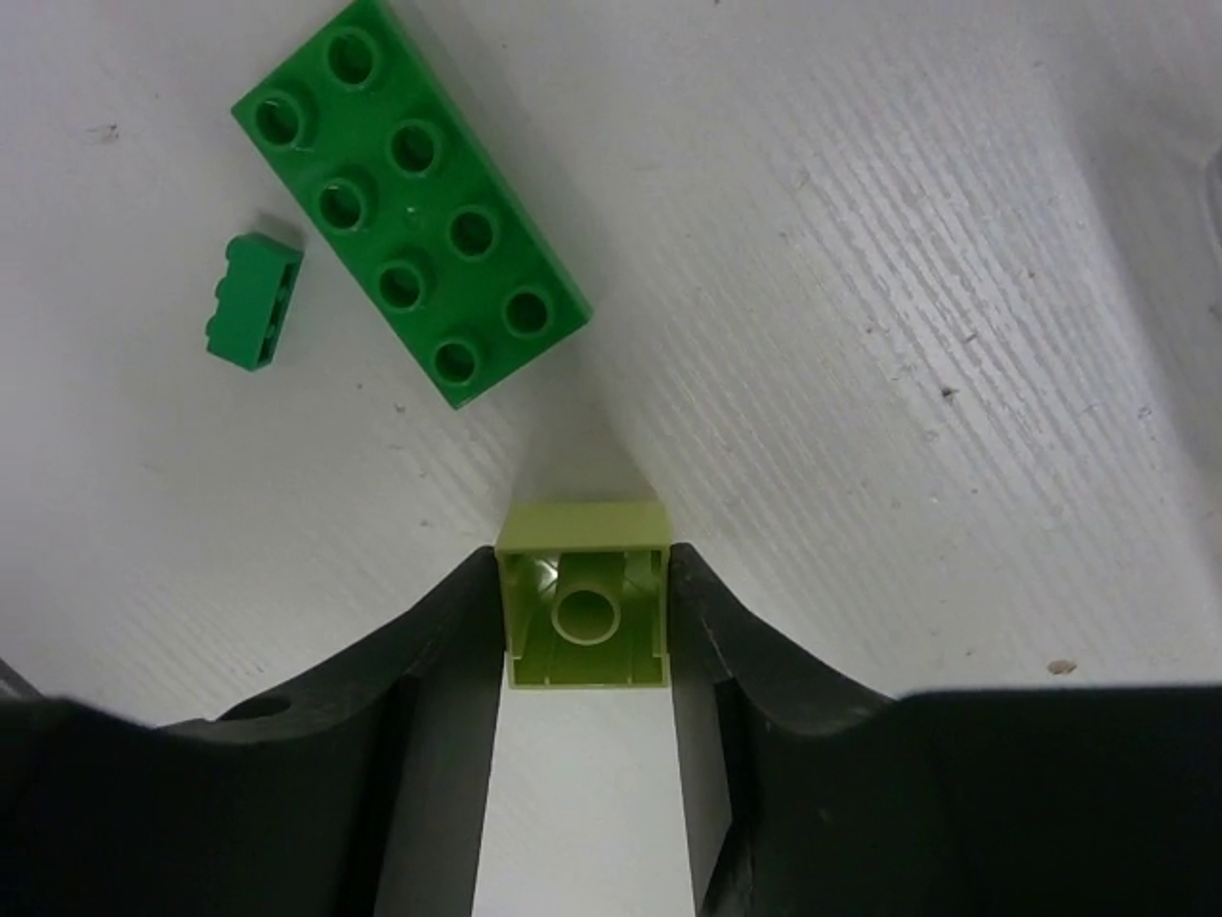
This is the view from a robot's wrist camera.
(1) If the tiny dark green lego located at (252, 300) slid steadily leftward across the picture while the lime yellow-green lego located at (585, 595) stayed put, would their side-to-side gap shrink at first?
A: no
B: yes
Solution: A
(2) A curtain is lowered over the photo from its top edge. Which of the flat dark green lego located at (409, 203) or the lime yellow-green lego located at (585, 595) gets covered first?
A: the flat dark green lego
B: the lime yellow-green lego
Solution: A
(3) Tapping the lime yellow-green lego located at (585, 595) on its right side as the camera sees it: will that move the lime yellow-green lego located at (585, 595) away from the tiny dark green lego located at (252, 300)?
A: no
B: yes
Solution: A
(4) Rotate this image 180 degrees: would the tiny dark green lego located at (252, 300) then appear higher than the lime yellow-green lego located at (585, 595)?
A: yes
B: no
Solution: B
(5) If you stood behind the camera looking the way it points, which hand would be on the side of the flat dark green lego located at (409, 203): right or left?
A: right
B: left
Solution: B
